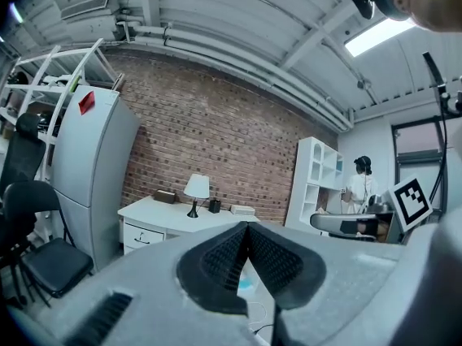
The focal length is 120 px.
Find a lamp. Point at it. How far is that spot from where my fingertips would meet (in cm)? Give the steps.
Where the fingertips would meet: at (254, 219), depth ≈ 11.0 cm
Lamp: at (197, 187), depth ≈ 92.1 cm
Forward = object depth − fingertip depth = 92.1 − 11.0 = 81.1 cm
Right of the fingertips ≈ -39.8 cm
Down from the fingertips ≈ 14.0 cm
Distance = √(forward² + right² + down²) = √(81.1² + (-39.8)² + 14.0²) = 91.4 cm
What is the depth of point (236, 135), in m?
1.509
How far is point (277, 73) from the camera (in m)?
1.316
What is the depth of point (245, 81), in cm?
160.3
